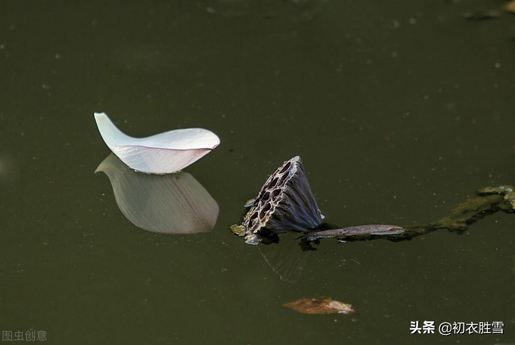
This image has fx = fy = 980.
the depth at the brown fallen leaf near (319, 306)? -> I'd estimate 809 millimeters.
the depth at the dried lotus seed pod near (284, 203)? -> I'd estimate 857 millimeters.
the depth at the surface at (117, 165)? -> I'd estimate 960 millimeters.
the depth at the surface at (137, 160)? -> I'd estimate 942 millimeters.
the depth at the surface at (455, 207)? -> I'd estimate 924 millimeters.
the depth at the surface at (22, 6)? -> I'd estimate 1229 millimeters.
